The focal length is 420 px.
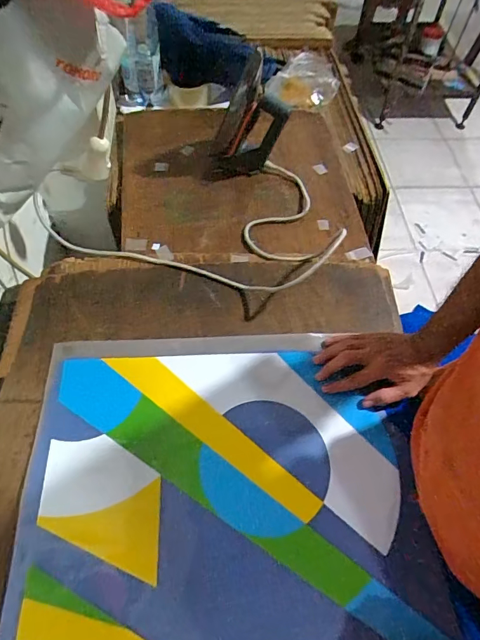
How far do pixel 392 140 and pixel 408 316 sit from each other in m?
1.222

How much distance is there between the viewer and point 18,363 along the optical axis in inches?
23.99

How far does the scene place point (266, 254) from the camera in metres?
0.739

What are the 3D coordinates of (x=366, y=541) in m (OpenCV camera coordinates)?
(0.154, 0.269, 0.507)

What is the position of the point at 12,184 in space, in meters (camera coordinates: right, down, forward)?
(-0.252, -0.150, 0.462)

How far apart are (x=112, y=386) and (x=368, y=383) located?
0.366 m

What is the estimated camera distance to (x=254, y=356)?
631 mm

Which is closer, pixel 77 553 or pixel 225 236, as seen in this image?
pixel 77 553

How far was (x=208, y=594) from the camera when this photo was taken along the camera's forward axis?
0.476 metres

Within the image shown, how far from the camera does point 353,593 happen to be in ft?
1.565

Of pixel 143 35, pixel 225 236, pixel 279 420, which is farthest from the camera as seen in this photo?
pixel 143 35

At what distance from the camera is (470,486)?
13.64 inches

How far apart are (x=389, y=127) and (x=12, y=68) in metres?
2.405

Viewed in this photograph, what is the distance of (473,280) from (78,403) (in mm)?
556

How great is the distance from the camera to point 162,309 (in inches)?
26.55

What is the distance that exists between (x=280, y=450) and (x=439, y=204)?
1.898 metres

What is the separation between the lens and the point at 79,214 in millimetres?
986

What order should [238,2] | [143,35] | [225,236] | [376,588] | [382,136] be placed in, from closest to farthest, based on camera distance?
1. [376,588]
2. [225,236]
3. [143,35]
4. [238,2]
5. [382,136]

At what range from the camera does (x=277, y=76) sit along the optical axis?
97.9 centimetres

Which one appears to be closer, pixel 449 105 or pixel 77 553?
pixel 77 553

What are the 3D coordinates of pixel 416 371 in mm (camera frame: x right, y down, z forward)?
(247, 71, 582)

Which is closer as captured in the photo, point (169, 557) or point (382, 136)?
point (169, 557)

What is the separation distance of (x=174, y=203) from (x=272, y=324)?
1.056ft
